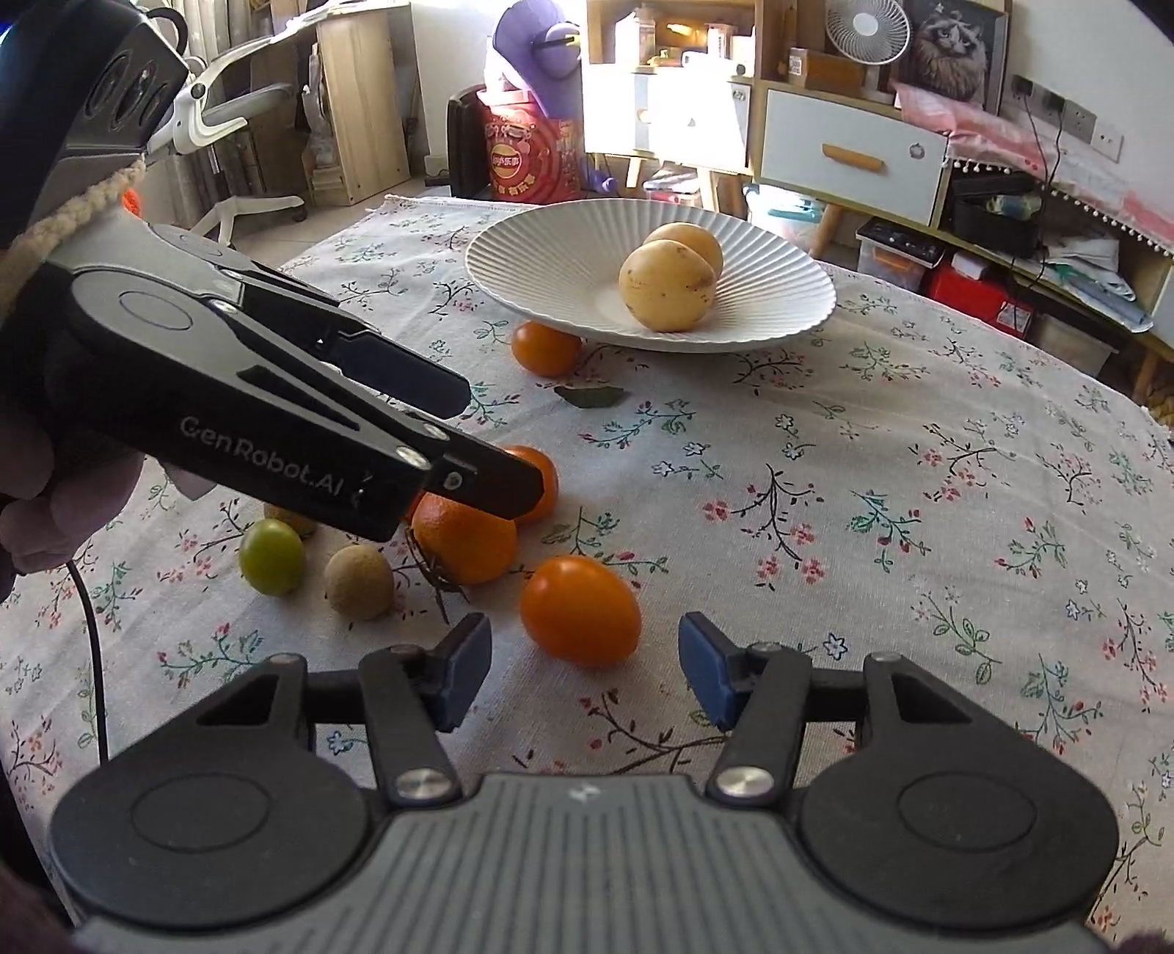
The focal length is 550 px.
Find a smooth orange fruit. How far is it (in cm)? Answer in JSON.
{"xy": [580, 610], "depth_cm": 15.7}
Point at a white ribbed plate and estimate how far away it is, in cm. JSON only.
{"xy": [529, 257], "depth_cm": 31.3}
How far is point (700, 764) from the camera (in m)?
0.146
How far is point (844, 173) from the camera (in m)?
0.839
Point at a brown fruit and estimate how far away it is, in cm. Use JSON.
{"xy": [358, 580], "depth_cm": 17.9}
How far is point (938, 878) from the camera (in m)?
0.035
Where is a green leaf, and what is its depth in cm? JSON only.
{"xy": [589, 397], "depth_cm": 26.8}
